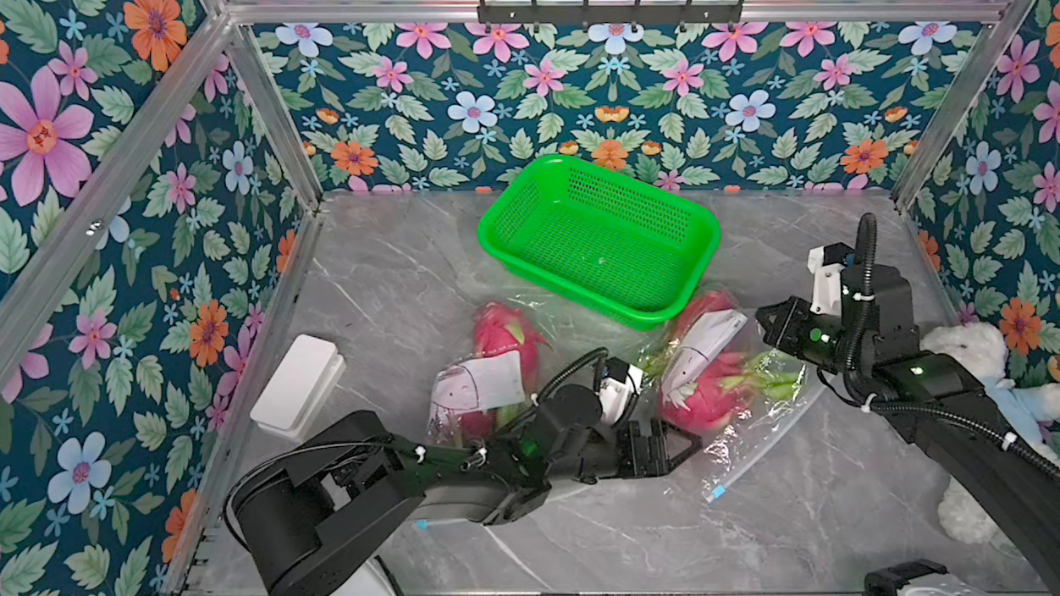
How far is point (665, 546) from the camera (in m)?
0.821
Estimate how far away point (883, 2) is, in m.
0.960
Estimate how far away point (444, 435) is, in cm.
84.9
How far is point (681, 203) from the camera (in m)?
1.091
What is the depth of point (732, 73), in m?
1.059
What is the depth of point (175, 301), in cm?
87.7
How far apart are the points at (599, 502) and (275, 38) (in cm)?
87.2
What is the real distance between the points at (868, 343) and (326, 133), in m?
0.974
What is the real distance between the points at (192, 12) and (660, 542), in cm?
99.6
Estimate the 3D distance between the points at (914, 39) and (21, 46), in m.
1.182
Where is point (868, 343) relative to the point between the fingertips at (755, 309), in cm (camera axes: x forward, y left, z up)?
-21.0, -5.1, -1.4
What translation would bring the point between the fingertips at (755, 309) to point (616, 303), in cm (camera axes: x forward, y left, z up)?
12.8, 17.7, -0.3
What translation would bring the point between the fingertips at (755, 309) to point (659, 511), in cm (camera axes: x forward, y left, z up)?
2.6, 12.4, -28.0
